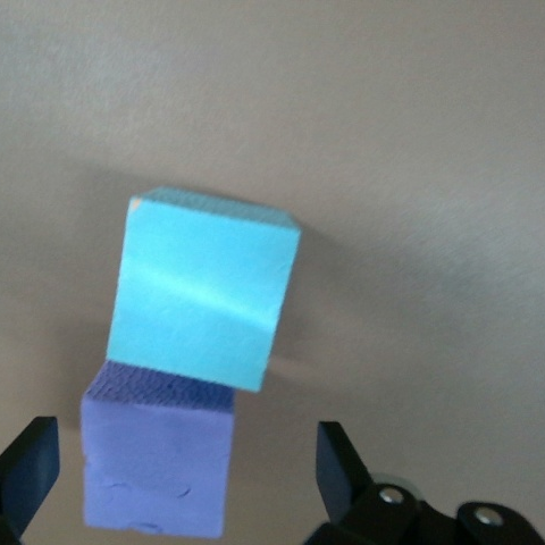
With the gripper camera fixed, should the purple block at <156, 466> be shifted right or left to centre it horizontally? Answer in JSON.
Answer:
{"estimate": "right"}
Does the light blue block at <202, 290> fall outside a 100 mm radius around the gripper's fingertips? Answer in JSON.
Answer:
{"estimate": false}
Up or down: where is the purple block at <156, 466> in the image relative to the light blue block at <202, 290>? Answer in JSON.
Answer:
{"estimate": "down"}
